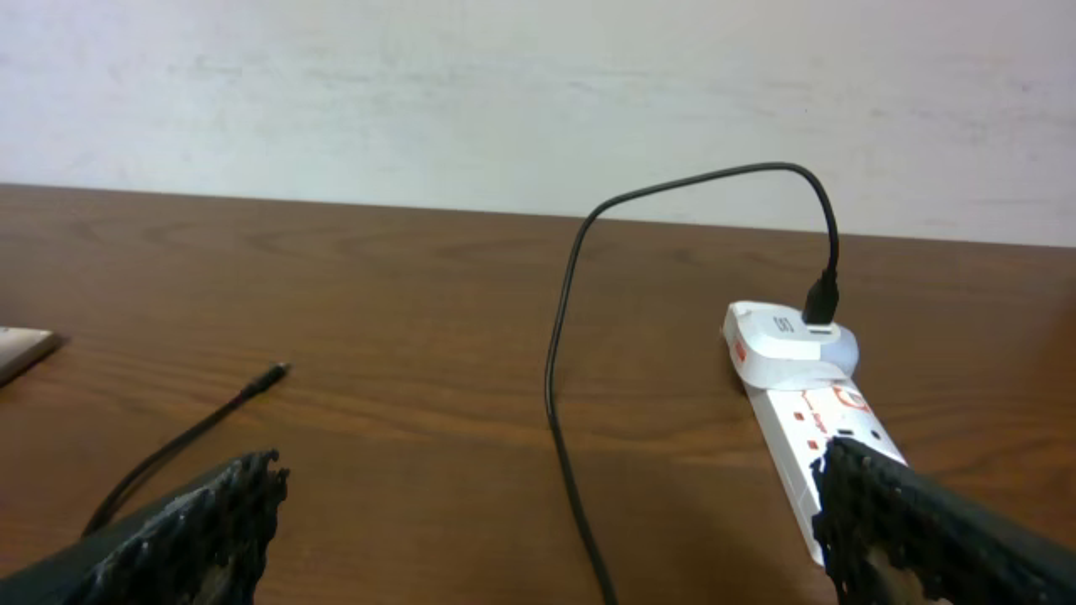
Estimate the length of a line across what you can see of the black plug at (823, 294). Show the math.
Real span ≈ 3.6 cm
Opposite edges: (815, 325), (830, 271)
Span in pixels = sqrt((830 - 815)^2 + (325 - 271)^2) = 56 px
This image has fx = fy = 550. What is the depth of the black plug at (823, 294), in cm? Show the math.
Distance from the camera = focal length * real span / span in pixels = 550 * 3.6 / 56 = 35.4 cm
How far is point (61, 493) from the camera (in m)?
0.29
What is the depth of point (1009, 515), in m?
0.29
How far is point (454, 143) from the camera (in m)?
0.58
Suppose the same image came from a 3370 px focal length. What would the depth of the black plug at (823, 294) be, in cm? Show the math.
Distance from the camera = focal length * real span / span in pixels = 3370 * 3.6 / 56 = 216.6 cm
